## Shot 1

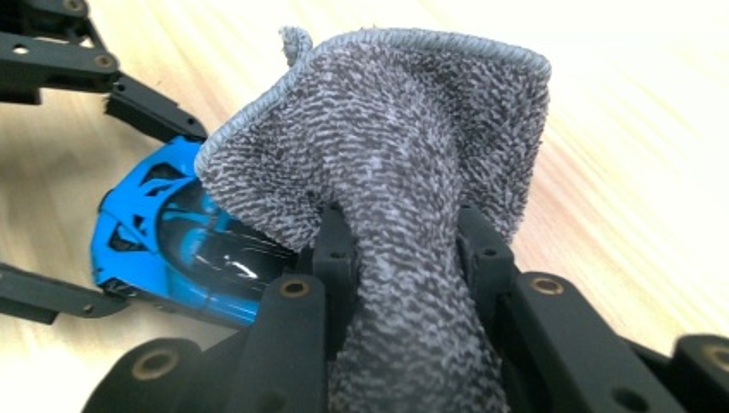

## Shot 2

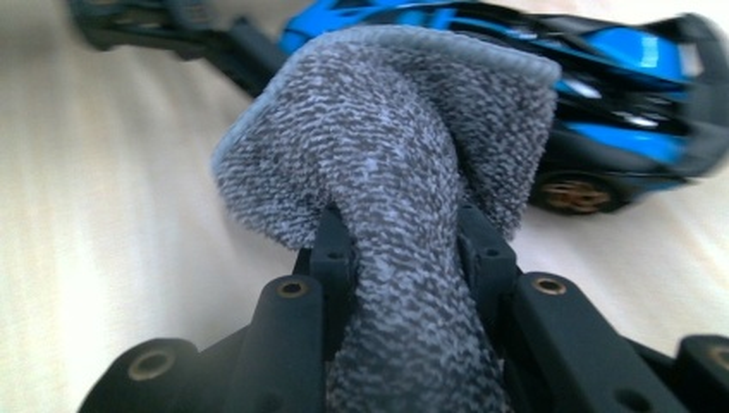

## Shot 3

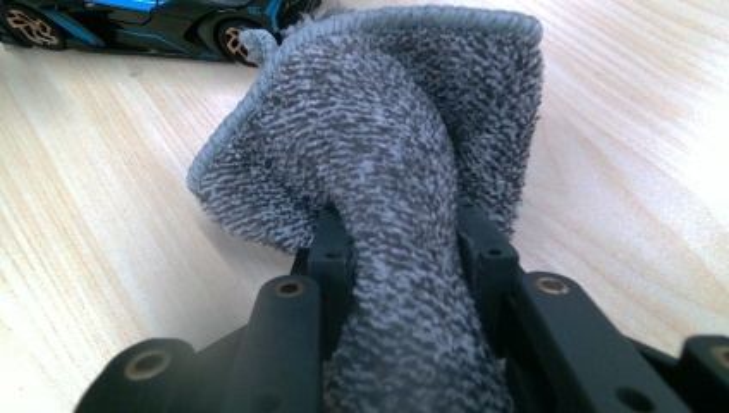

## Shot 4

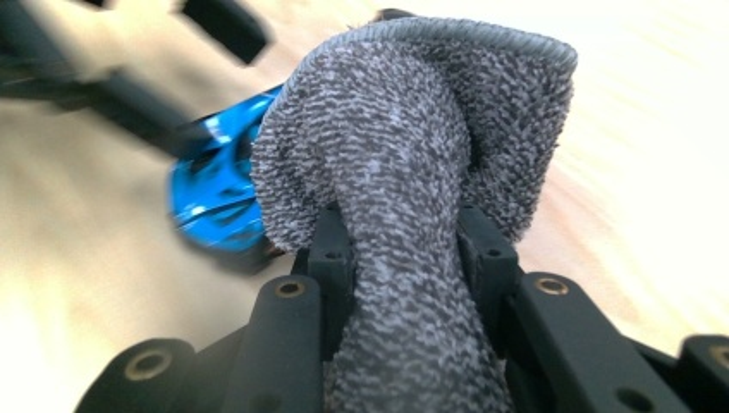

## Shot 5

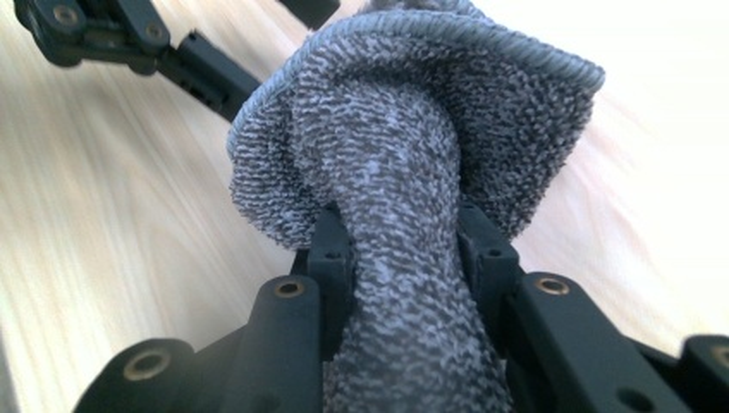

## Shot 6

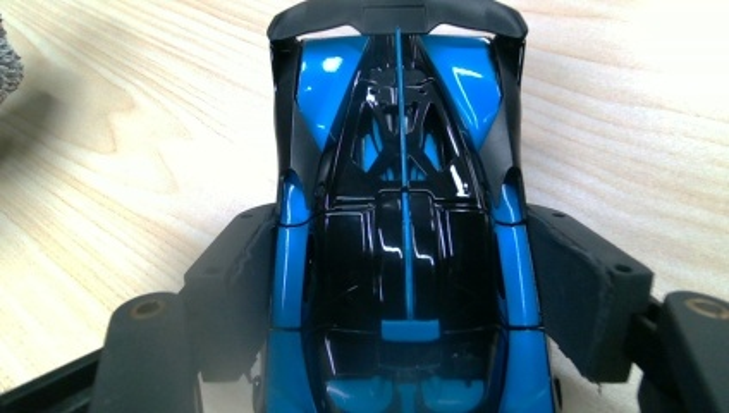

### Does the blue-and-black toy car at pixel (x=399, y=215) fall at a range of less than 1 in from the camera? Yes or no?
no

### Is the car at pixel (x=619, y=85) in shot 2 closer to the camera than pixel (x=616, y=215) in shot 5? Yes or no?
yes

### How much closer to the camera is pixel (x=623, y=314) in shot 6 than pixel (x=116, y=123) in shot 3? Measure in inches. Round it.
3 in

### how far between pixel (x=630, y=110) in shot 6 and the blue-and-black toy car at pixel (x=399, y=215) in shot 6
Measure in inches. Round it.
about 4 in

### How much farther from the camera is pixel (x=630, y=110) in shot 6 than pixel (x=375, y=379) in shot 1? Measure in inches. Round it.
2 in

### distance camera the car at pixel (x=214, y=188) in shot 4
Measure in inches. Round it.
about 6 in

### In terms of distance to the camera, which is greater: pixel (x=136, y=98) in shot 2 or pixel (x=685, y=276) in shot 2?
pixel (x=136, y=98) in shot 2

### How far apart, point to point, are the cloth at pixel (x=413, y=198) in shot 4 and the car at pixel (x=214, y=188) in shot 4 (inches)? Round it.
about 4 in

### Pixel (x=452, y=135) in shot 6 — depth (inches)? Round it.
about 3 in

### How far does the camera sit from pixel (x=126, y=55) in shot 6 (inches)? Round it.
about 7 in

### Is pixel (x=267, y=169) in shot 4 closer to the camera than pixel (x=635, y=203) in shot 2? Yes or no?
yes

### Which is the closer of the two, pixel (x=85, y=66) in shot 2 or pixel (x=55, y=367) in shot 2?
pixel (x=55, y=367) in shot 2

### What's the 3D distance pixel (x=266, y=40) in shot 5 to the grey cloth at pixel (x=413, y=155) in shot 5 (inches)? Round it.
about 8 in

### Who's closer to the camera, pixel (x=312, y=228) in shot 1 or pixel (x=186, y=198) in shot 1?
pixel (x=312, y=228) in shot 1

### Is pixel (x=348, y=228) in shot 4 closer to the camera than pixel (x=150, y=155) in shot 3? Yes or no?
yes

